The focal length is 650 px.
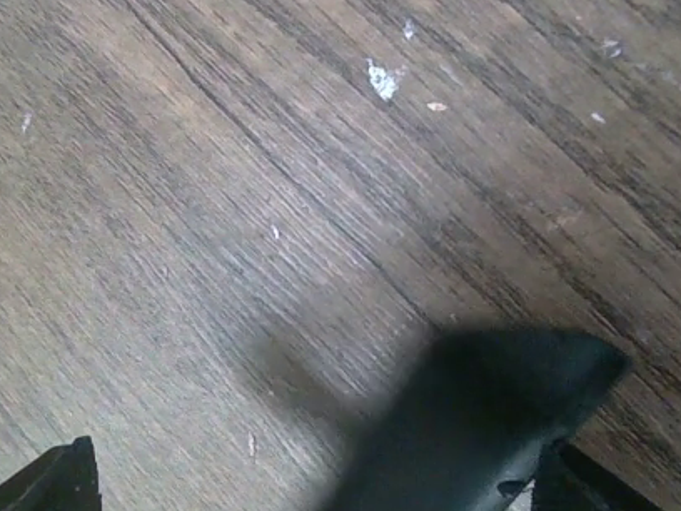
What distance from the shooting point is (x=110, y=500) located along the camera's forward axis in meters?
0.143

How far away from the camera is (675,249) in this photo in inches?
3.25

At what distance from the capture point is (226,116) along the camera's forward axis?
106 millimetres

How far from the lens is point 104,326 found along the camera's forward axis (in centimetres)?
13.0

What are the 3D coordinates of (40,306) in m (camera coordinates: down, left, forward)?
(0.011, 0.064, 0.138)

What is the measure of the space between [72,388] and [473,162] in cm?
9.9

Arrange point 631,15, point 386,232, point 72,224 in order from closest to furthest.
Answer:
point 631,15, point 386,232, point 72,224

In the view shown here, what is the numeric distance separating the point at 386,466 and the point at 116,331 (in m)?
0.060

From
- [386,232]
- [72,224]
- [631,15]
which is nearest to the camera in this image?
[631,15]

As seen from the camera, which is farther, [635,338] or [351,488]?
[351,488]

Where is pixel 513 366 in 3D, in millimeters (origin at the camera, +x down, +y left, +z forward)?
(16, -25, 96)

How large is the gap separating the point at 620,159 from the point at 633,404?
0.111 feet

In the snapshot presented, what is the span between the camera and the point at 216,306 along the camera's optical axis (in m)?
0.117

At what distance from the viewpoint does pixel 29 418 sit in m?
0.149

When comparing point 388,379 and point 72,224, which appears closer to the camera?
point 388,379

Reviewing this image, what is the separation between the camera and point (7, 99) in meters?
0.127

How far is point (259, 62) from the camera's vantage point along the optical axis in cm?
10.1

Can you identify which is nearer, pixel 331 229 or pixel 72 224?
pixel 331 229

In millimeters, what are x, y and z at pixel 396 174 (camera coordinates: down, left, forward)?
(-12, -8, 96)

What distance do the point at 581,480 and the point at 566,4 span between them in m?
0.059

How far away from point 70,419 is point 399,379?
80mm

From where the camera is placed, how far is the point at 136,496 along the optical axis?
0.139 metres

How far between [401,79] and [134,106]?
0.163ft
